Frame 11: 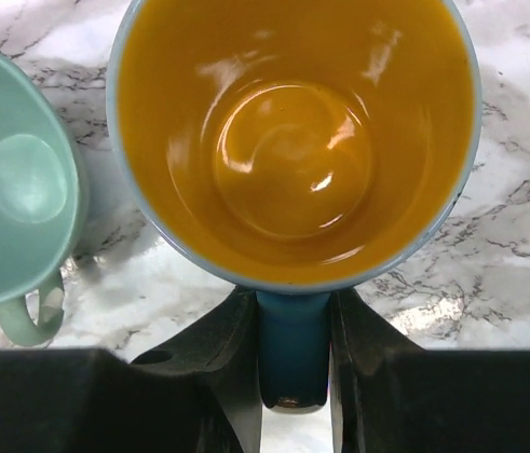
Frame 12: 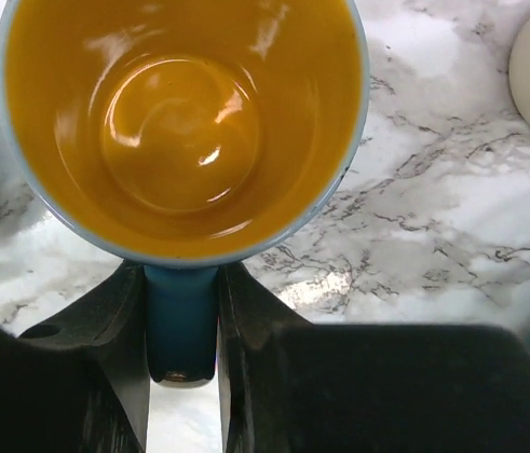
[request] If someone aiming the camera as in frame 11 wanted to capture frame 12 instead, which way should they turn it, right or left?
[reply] right
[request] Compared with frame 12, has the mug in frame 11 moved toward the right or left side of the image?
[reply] right
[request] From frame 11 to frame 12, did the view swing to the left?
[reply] no
